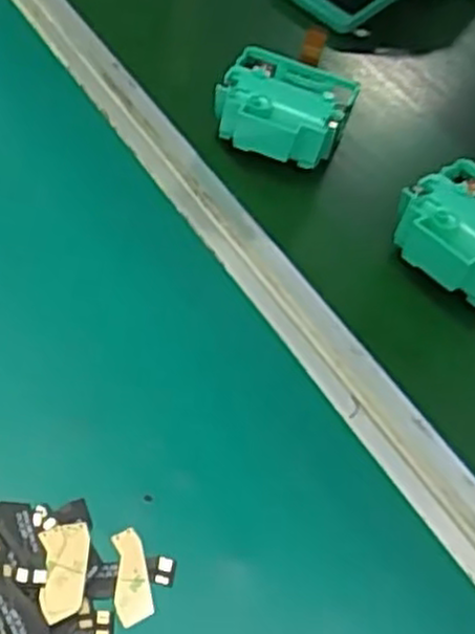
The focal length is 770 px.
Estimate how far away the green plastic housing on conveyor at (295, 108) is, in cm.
46.0
